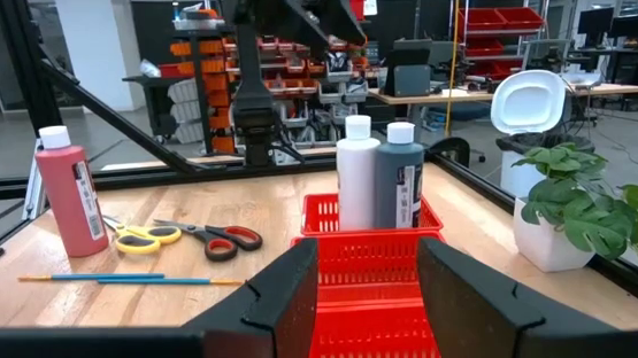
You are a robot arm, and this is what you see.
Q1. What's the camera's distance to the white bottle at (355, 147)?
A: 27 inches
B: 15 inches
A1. B: 15 inches

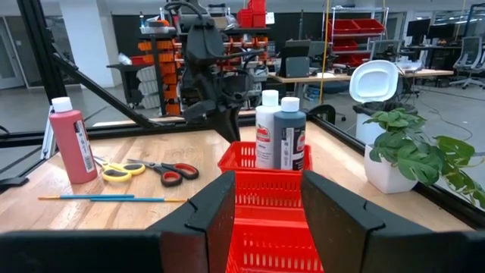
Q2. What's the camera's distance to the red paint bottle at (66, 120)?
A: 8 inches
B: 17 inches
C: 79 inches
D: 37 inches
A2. B: 17 inches

